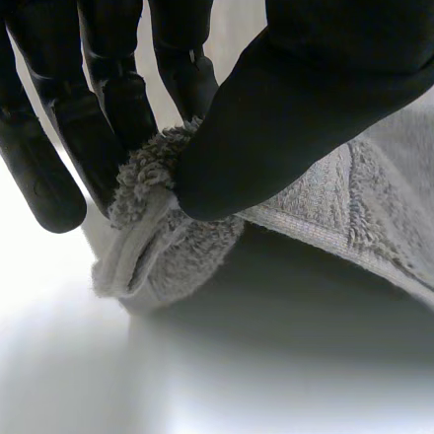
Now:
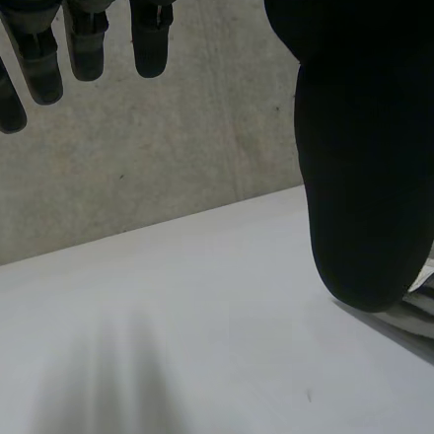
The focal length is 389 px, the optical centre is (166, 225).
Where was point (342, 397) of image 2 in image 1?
out of view
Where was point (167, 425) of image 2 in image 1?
out of view
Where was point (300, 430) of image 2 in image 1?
out of view
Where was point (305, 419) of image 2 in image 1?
out of view
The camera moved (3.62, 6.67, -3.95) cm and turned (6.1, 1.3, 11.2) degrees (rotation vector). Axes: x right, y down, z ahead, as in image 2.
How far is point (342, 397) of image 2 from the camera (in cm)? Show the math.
Same point in image 1: out of view, so can't triangulate
Estimated depth ≈ 20.8 cm
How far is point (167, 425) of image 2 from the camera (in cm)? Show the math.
Same point in image 1: out of view, so can't triangulate
Estimated depth ≈ 21.9 cm
